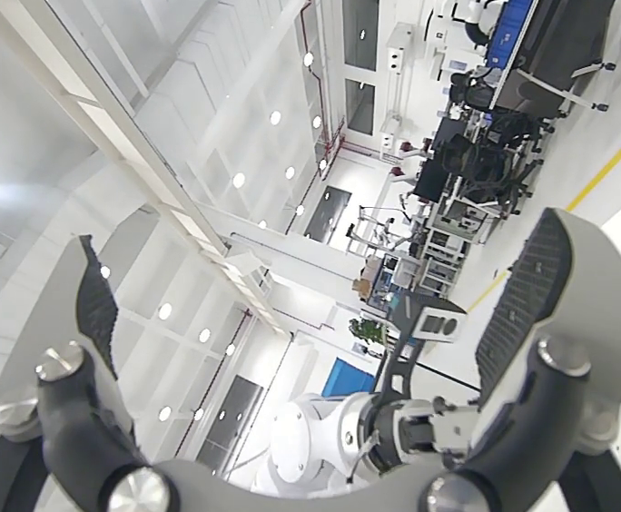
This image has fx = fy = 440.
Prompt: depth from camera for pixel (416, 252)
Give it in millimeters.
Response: 6383 mm

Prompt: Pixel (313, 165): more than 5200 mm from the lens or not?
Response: yes

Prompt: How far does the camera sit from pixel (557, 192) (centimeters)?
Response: 366.2 cm

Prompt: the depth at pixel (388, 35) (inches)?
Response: 233.8 in

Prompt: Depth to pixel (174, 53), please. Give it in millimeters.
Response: 3966 mm

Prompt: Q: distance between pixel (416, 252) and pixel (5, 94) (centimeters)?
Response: 528.7 cm

